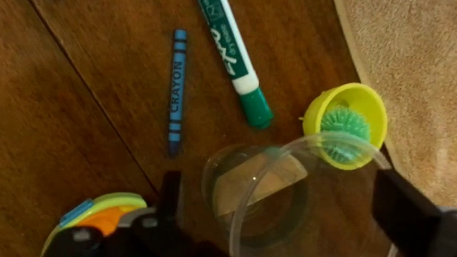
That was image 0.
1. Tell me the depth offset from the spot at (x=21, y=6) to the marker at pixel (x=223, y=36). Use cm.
3.4 cm
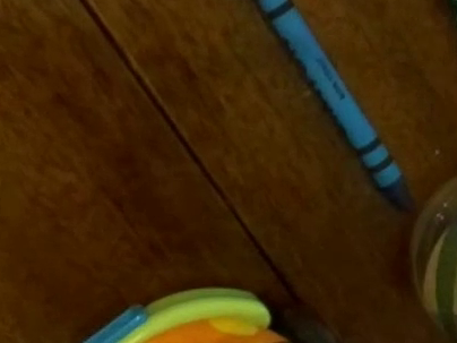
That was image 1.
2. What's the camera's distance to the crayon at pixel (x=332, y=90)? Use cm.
23.7 cm
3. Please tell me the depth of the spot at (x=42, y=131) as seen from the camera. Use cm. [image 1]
22.9 cm
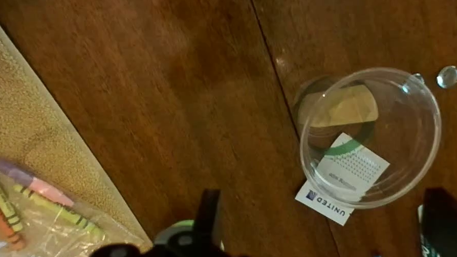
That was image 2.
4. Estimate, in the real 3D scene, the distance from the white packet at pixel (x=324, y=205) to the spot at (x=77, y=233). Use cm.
23.4 cm
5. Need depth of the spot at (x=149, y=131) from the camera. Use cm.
33.4 cm
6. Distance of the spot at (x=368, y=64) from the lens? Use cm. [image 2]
33.2 cm
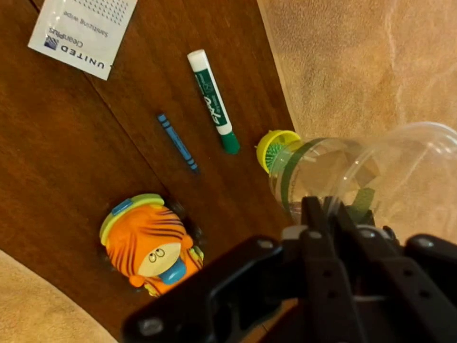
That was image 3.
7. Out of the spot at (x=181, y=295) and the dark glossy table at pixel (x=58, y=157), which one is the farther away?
the dark glossy table at pixel (x=58, y=157)
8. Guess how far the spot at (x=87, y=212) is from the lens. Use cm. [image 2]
34.2 cm
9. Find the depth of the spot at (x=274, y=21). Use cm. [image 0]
28.4 cm
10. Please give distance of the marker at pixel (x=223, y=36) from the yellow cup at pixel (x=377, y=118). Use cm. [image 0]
12.6 cm
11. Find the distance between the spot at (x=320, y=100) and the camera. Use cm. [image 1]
24.1 cm
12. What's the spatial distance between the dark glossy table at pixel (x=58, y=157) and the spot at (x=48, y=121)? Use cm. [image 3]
3.4 cm
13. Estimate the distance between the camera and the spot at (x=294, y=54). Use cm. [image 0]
29.4 cm
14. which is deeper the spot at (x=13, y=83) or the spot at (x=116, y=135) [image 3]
the spot at (x=116, y=135)
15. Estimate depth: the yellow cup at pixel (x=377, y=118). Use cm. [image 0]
29.1 cm
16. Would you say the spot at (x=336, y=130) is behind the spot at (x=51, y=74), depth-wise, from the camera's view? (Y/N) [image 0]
Y
